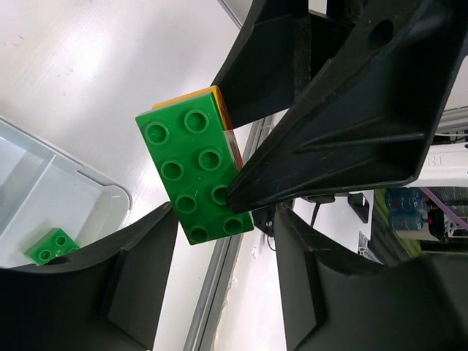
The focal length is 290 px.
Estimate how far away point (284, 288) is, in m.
0.11
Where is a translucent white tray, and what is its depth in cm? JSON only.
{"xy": [49, 191], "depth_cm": 26.7}
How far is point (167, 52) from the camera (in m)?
0.40
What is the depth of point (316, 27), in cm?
14.7
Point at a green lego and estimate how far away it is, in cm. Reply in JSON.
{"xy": [192, 155], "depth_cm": 11.6}
